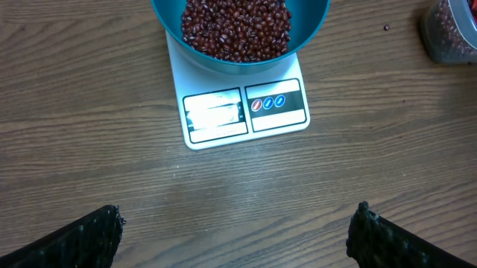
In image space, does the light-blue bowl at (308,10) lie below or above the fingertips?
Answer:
above
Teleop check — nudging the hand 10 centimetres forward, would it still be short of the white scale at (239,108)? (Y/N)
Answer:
Y
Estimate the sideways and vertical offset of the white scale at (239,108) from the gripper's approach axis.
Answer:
0.1 centimetres right, 2.6 centimetres down
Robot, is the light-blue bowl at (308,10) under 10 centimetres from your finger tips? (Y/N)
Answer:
N
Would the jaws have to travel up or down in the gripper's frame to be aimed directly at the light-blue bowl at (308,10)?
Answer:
up
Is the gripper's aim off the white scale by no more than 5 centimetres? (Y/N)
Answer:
Y
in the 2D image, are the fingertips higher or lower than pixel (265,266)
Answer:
higher
